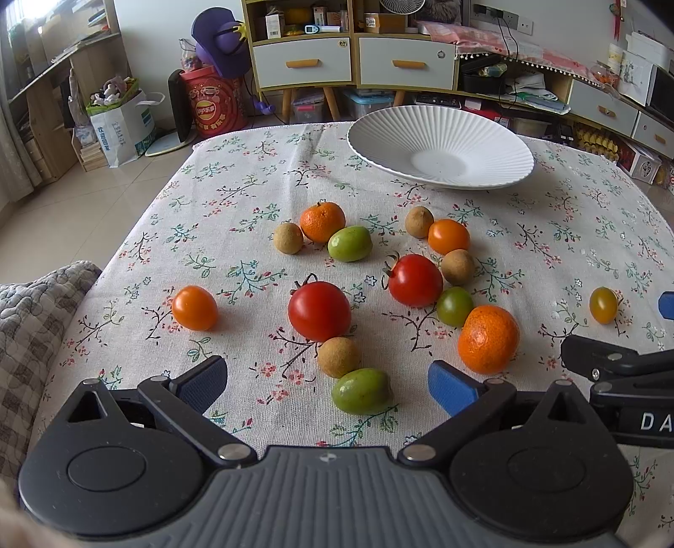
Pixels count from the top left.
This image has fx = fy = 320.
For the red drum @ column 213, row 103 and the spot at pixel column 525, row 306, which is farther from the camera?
The red drum @ column 213, row 103.
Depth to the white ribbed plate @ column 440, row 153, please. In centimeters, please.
Approx. 34.5 cm.
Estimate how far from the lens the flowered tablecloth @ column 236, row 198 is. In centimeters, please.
Approx. 32.6 cm.
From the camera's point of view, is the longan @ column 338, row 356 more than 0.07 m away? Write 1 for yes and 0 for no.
1
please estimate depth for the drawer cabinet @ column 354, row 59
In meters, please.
Approx. 0.925 m.
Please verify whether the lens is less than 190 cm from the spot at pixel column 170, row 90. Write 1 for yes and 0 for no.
1
